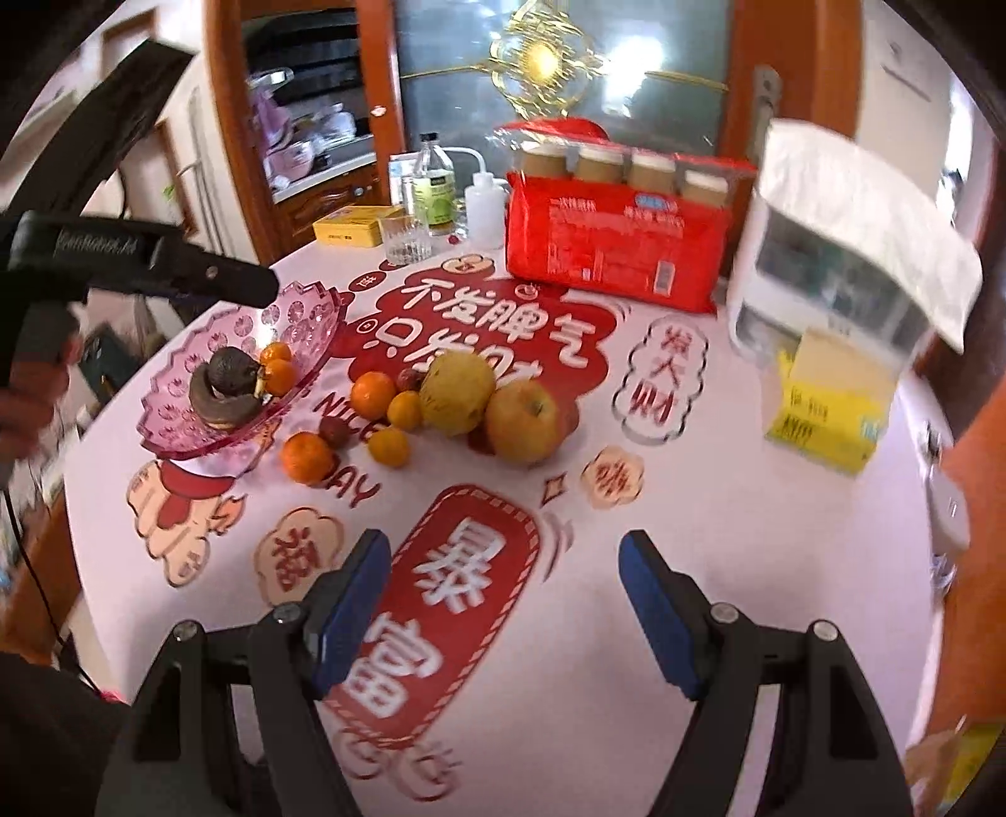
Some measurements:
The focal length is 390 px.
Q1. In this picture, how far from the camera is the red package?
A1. 419 mm

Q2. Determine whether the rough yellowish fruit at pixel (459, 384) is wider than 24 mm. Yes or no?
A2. Yes

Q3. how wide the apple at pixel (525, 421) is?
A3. 61 mm

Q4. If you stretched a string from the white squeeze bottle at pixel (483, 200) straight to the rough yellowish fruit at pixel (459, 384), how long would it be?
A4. 401 mm

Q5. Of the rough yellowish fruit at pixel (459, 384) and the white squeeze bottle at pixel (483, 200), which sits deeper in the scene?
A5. The white squeeze bottle

